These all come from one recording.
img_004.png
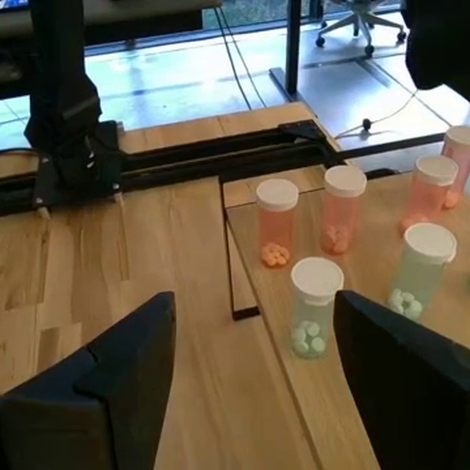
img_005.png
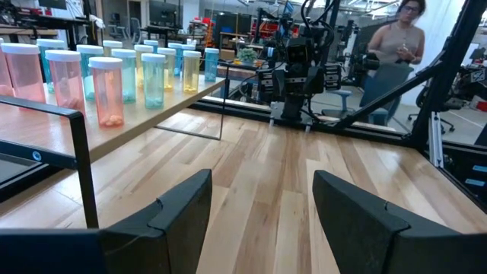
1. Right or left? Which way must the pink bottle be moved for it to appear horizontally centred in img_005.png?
right
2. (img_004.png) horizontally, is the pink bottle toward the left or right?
right
